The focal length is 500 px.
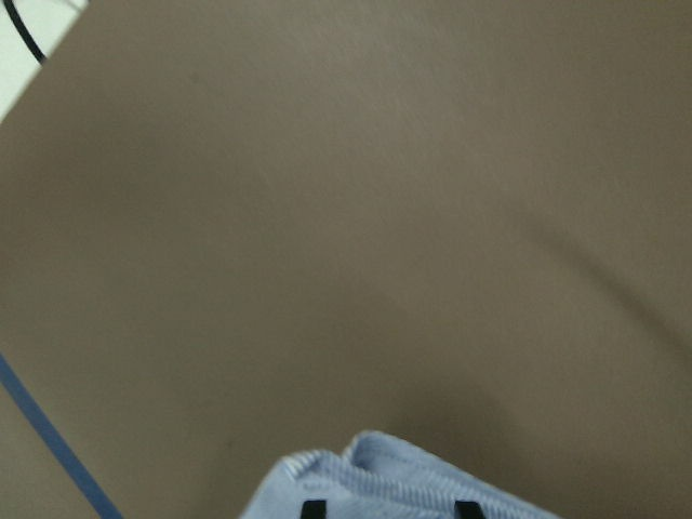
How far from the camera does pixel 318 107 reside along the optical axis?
0.228m

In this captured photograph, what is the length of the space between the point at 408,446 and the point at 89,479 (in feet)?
0.532

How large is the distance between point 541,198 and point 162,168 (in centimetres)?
17.5

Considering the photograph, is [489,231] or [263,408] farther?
[263,408]

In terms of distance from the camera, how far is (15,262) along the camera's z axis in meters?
0.261

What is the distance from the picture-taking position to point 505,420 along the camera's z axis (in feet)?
0.657

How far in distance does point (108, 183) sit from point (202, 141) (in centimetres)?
5.5

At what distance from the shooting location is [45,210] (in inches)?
10.18

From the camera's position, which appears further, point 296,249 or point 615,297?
point 296,249

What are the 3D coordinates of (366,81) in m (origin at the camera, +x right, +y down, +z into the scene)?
(0.008, -0.079, 0.223)

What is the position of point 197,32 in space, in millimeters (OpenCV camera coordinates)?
(-74, -111, 245)

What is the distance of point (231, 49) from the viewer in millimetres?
240

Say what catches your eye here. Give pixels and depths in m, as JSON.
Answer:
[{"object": "shirt", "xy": [380, 476], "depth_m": 0.182}]

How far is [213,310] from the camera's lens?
23.4 centimetres

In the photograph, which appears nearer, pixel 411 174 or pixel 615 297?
pixel 615 297

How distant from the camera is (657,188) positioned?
0.191 metres

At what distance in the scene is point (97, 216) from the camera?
0.820ft

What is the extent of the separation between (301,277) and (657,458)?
15.7cm
